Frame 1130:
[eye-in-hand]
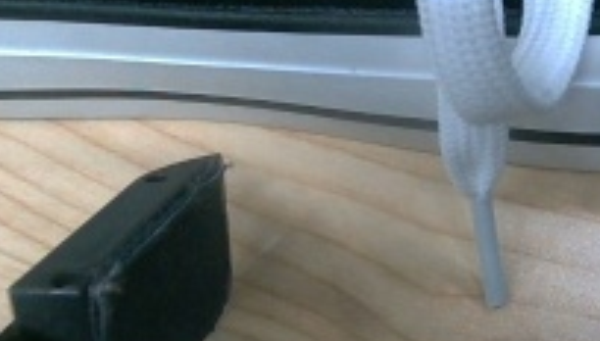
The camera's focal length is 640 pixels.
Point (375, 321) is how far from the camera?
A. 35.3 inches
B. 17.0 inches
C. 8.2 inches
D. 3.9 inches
D

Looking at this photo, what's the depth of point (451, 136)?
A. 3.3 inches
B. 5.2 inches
A

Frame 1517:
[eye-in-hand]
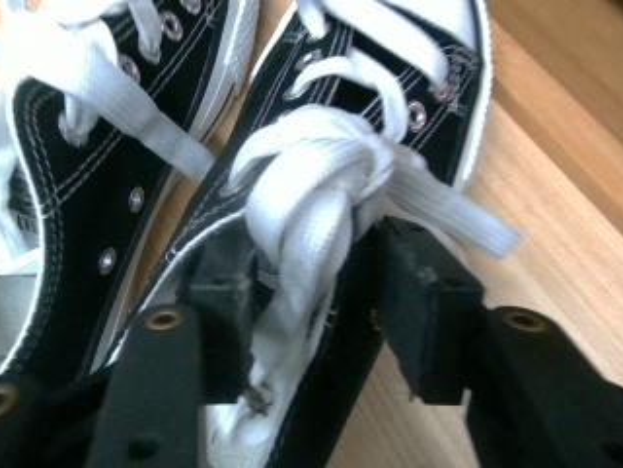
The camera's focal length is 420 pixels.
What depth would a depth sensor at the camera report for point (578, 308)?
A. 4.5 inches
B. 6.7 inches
B

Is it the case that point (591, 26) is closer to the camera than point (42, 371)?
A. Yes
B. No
B

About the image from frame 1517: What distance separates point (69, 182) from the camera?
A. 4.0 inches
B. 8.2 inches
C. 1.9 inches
A

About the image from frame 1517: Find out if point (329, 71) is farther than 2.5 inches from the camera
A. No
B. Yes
B

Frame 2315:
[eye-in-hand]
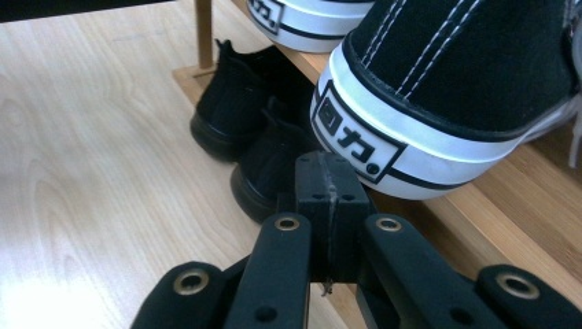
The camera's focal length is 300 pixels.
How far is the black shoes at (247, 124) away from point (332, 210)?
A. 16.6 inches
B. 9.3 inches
B

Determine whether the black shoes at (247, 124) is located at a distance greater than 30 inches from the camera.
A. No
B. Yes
A

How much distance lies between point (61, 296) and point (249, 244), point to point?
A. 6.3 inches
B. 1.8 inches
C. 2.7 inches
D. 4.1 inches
A

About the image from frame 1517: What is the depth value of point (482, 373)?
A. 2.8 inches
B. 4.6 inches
A

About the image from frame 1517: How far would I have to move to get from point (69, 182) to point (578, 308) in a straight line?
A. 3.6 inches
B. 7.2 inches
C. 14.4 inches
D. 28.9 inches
B

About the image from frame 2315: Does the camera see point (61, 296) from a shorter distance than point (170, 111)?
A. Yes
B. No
A

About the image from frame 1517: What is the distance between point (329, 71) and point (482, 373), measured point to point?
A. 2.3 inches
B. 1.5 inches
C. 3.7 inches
C

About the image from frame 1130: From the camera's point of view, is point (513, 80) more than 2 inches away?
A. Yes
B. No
A

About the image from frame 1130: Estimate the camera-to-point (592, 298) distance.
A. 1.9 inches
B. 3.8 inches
B

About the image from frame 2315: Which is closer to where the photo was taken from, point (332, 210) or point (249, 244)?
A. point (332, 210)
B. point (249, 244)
A

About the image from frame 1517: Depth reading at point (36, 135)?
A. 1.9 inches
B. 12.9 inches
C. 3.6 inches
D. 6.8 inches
C

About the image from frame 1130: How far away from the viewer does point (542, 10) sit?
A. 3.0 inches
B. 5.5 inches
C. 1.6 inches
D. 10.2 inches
A

